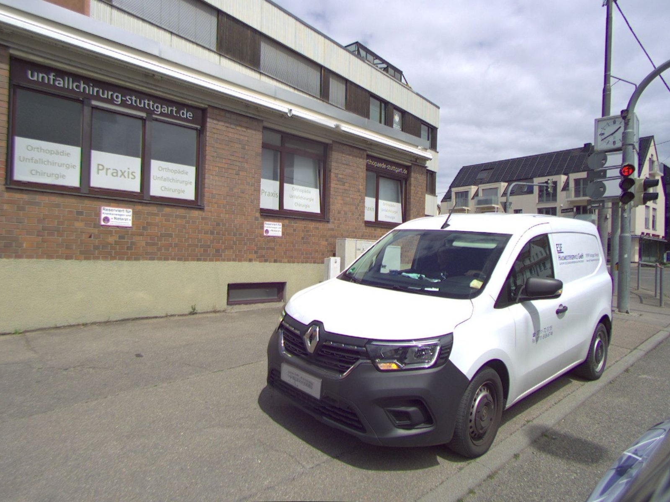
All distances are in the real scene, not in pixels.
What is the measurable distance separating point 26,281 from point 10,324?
0.60m

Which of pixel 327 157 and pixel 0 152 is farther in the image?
pixel 327 157

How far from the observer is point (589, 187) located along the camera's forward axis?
10.3 m

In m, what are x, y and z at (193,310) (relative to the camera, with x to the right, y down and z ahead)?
(-2.57, 1.04, 7.37)

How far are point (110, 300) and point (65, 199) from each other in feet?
5.38

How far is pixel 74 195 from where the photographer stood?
235 inches

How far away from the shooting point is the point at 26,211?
5.55 meters

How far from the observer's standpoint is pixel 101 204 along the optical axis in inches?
247

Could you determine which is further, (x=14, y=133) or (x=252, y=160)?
(x=252, y=160)

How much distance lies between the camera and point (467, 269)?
15.3ft

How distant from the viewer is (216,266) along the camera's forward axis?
768 cm

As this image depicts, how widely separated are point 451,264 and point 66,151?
18.8 feet

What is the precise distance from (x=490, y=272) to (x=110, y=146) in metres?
6.04

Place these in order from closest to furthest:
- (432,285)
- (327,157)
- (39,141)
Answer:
(432,285) < (39,141) < (327,157)

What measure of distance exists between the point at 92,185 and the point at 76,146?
60cm

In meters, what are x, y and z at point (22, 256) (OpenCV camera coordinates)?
(-4.38, 0.07, 5.52)

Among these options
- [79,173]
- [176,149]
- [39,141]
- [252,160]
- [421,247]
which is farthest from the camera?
[252,160]

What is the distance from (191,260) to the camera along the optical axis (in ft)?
24.1

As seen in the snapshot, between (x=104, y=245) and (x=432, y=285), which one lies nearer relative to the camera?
(x=432, y=285)

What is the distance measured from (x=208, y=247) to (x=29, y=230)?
282 cm

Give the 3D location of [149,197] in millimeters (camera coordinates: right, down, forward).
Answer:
(-3174, -888, 6893)

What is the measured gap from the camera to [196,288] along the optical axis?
24.3 feet

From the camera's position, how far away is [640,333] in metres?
7.28
